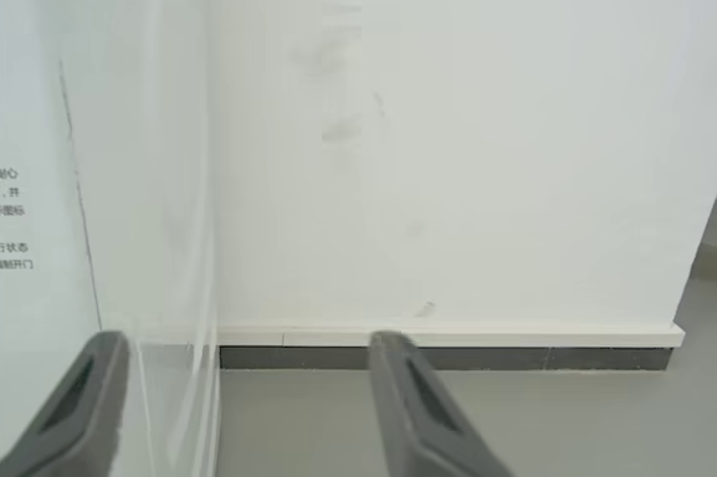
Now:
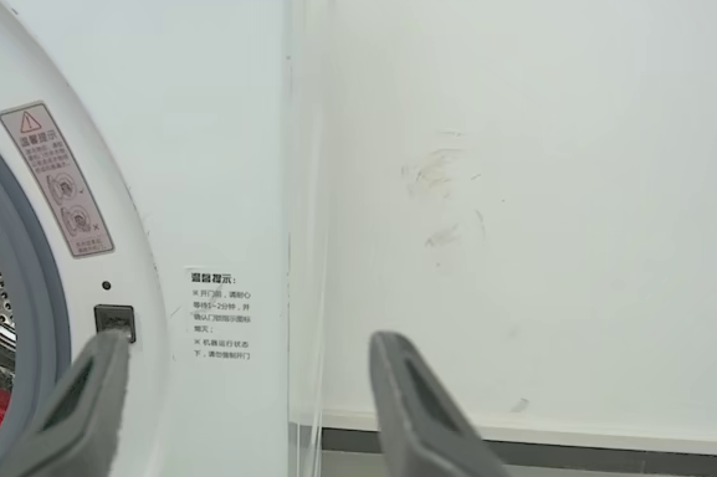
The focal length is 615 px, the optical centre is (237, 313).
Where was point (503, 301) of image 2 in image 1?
[406, 198]
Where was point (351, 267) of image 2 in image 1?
[242, 167]
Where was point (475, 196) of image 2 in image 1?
[373, 80]
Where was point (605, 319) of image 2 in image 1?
[510, 214]
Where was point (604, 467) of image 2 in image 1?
[508, 366]
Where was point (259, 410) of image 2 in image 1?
[58, 337]
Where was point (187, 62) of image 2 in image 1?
out of view
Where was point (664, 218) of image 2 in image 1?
[571, 100]
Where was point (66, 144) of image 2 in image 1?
out of view
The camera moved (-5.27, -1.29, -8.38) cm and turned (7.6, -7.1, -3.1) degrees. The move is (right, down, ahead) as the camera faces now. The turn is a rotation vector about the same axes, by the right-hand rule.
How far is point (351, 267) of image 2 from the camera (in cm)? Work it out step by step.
In image 1: (242, 167)
Lens distortion: small
With the camera's turn undone = (242, 167) rotated by (-7.6, 7.1, 3.1) degrees = (323, 253)
Shift in x = 323 − 351 = -28 px
Pixels from centre = 323 − 237 = 86 px
Depth = (focal length × move right − pixels from centre × move ahead) / shift = (615 × (-5.27) − 86 × (-8.38)) / (-28) = (-3241.05 − (-720.68)) / (-28) = -2520.37 / (-28) = 90.0 cm
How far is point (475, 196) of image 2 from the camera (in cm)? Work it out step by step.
In image 1: (373, 80)
Lens distortion: small
With the camera's turn undone = (373, 80) rotated by (-7.6, 7.1, 3.1) degrees = (459, 172)
Shift in y = 172 − 196 = -24 px
Pixels from centre = 172 − 313 = -141 px
Depth = (focal length × move down − pixels from centre × move ahead) / shift = (615 × (-1.29) − (-141) × (-8.38)) / (-24) = (-793.35 − 1181.58) / (-24) = -1974.93 / (-24) = 82.3 cm
